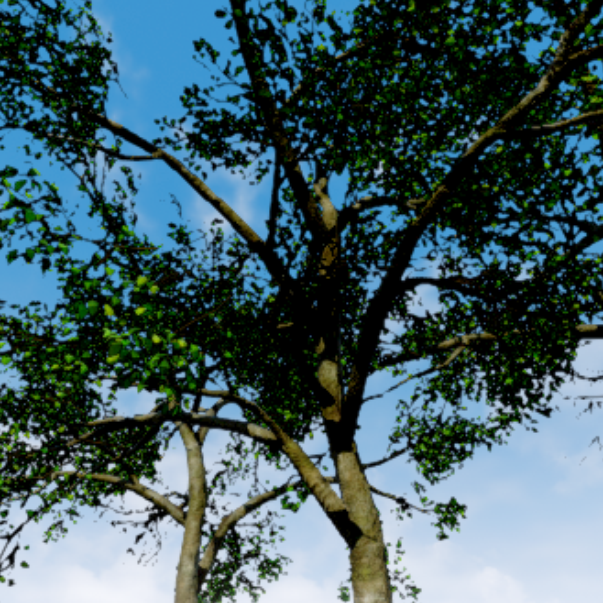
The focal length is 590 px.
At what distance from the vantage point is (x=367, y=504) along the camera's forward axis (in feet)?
33.1

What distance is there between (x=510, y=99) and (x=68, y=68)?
9090 millimetres

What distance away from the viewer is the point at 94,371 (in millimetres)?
8296

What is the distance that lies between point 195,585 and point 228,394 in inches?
582

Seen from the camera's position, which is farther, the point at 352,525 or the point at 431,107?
the point at 431,107

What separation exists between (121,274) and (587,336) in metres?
12.9

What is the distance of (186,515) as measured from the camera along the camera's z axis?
945 inches

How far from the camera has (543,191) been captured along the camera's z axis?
1378cm

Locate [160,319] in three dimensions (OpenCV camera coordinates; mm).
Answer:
(-1813, 278, 7376)

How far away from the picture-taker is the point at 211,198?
1435 centimetres

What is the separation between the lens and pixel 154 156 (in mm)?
14141

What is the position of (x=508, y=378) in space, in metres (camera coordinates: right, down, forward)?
(4.56, 1.81, 13.18)

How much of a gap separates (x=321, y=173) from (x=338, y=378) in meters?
6.36

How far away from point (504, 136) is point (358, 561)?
741cm

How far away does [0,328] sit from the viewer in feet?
27.2

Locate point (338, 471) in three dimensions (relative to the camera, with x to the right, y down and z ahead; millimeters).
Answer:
(666, 3288, 10847)

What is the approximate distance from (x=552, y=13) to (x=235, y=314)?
17098 mm

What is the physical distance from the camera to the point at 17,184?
19.9 feet

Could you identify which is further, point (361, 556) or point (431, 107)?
point (431, 107)

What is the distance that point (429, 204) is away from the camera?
10.7 metres
